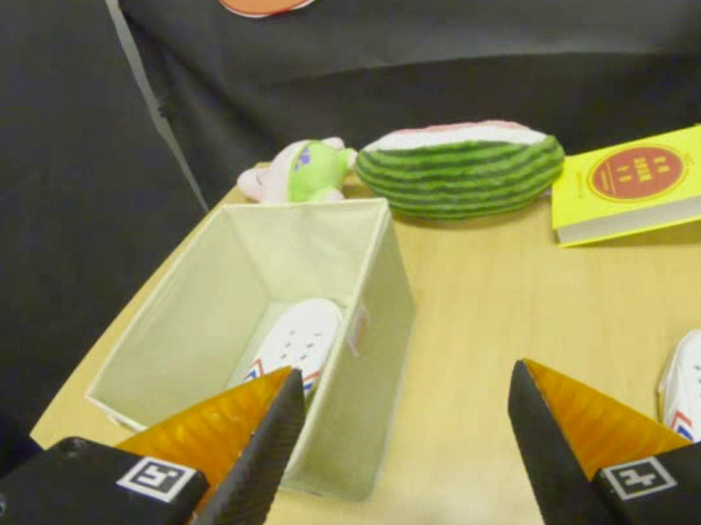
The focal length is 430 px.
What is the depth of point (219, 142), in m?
0.979
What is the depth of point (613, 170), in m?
0.559
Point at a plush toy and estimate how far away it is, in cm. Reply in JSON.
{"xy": [467, 170], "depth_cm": 53.8}
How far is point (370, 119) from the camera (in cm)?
86.2
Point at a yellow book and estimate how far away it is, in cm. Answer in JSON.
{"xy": [670, 179], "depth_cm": 47.9}
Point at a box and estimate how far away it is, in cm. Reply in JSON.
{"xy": [275, 254], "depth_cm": 46.8}
